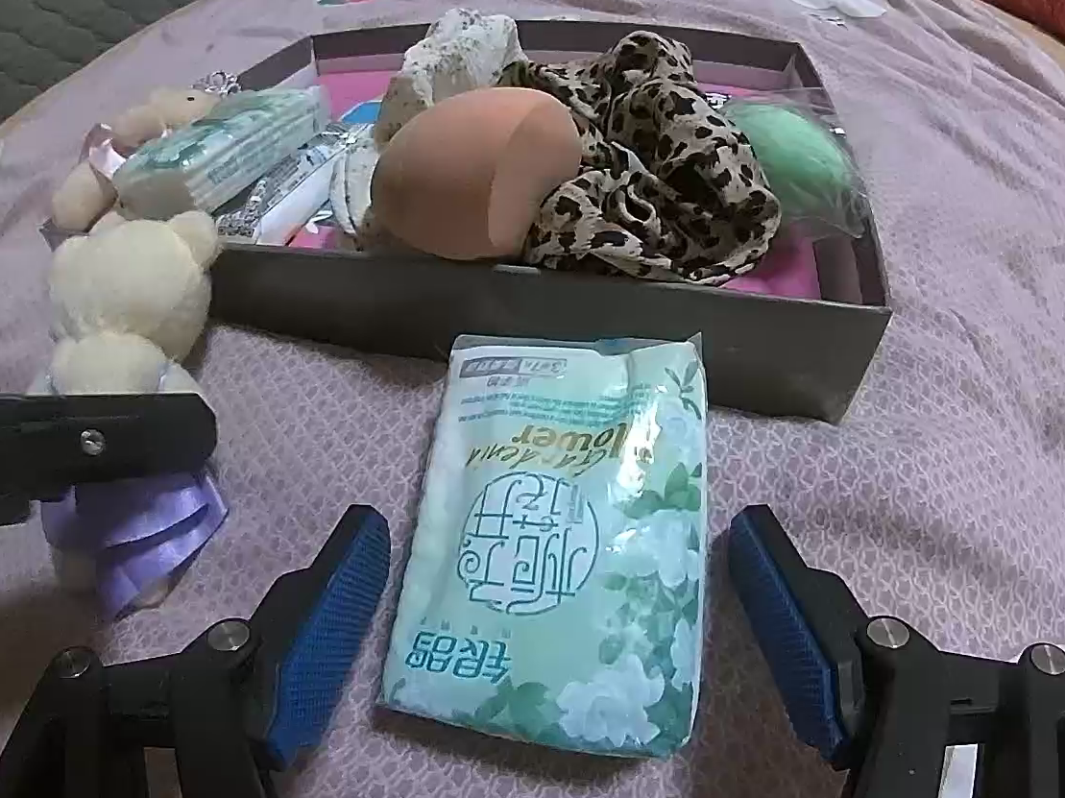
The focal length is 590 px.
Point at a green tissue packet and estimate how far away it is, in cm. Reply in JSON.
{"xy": [566, 546], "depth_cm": 9.1}
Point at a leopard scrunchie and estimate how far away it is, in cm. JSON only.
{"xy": [652, 162], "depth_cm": 13.4}
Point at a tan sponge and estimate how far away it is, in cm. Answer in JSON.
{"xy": [479, 172], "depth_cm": 11.0}
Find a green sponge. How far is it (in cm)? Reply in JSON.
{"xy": [796, 162], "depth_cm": 15.0}
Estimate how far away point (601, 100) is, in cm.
16.3
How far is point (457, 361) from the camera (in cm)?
12.0
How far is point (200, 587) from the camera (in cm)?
11.4
